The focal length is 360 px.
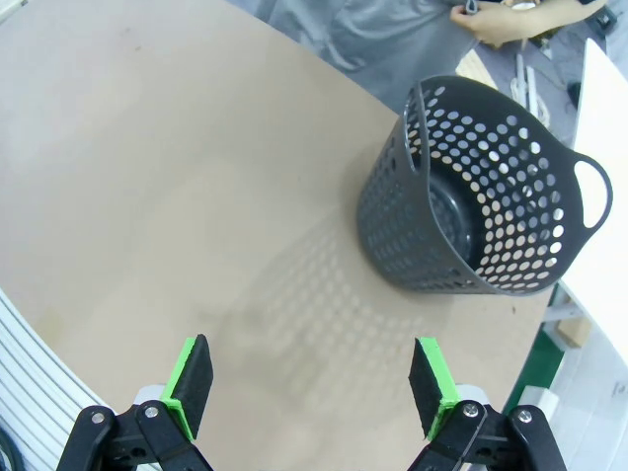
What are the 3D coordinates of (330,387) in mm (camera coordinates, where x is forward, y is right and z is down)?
(423, 21, 191)

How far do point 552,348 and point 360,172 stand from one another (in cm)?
157.1

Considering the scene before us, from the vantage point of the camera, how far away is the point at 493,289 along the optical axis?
288mm

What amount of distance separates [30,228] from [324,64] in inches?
20.26

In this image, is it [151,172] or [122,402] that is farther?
[151,172]

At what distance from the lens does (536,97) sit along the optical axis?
2.027 meters

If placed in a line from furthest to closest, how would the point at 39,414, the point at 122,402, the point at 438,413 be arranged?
the point at 39,414
the point at 122,402
the point at 438,413

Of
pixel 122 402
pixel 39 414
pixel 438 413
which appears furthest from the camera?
pixel 39 414

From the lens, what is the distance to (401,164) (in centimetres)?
29.6

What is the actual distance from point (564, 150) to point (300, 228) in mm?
350

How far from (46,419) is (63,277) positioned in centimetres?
28.2

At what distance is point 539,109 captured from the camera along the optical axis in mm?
2022

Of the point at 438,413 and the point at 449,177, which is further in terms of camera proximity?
the point at 449,177

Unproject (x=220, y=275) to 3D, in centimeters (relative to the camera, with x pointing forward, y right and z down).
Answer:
(42.7, -11.4, 4.9)

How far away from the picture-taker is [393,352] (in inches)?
17.89

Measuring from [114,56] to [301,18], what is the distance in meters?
0.406

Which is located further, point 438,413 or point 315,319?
point 315,319

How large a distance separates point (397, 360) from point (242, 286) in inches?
8.95

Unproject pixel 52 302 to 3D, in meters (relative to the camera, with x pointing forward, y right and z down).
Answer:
(0.364, -0.332, 0.083)

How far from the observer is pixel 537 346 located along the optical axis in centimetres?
141.3

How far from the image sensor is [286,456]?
1.271ft

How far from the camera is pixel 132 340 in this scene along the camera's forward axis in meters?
0.381

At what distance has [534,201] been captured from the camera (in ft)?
1.314
